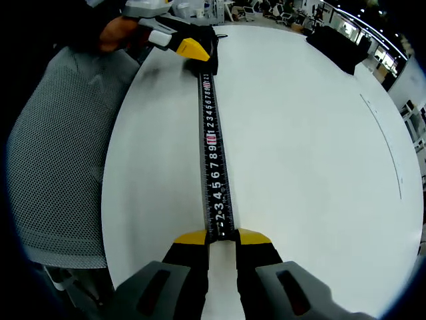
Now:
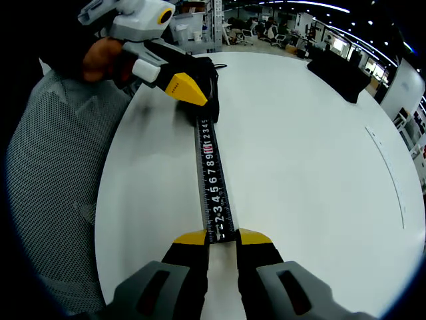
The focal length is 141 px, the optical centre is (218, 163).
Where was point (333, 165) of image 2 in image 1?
[323, 115]
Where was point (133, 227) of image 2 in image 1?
[142, 158]
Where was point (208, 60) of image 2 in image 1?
[210, 28]
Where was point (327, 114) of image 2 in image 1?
[320, 77]
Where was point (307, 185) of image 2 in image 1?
[297, 124]
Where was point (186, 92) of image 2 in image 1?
[193, 51]
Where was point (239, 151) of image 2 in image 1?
[236, 95]
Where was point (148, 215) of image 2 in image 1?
[156, 145]
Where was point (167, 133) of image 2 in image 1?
[175, 85]
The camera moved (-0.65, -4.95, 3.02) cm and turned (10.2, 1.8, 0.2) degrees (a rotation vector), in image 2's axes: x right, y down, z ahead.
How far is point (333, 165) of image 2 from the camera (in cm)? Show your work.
In image 1: (323, 115)
Lens distortion: too large to triangulate
Depth by eye ≈ 15.9 cm
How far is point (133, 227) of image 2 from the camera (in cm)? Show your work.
In image 1: (142, 158)
Lens distortion: too large to triangulate
Depth by eye ≈ 12.5 cm
